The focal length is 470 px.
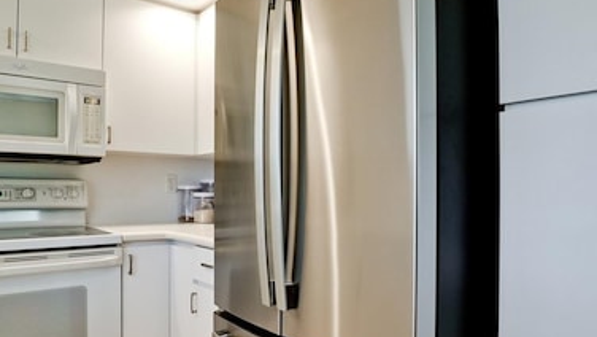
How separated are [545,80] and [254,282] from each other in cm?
90

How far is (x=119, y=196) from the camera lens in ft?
8.87

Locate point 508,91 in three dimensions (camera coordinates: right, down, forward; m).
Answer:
(0.49, -0.18, 1.12)

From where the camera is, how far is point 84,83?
2274 millimetres

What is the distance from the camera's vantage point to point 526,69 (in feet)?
3.58

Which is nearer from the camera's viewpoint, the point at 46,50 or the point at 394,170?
the point at 394,170

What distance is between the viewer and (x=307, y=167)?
1185 millimetres

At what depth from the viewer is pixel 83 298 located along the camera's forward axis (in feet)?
6.56

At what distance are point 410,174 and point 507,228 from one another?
1.03 feet

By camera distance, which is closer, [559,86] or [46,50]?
[559,86]

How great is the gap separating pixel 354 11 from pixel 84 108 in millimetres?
1659

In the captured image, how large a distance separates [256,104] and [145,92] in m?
1.50

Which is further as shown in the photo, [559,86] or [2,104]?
[2,104]

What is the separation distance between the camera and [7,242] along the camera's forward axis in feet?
5.96

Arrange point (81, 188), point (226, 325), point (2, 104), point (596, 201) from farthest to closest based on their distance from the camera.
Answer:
point (81, 188) > point (2, 104) > point (226, 325) > point (596, 201)

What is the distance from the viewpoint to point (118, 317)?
2081 mm

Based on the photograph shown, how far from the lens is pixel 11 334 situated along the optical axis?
182cm

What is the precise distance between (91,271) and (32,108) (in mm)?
819

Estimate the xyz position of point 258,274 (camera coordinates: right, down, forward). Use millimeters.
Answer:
(-116, 301, 1332)

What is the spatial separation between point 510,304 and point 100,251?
1.66 meters

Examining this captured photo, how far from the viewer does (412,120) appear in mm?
992

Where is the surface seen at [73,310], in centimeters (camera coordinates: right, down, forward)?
(-96, 61, 198)

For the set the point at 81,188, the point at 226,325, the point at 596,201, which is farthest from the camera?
the point at 81,188
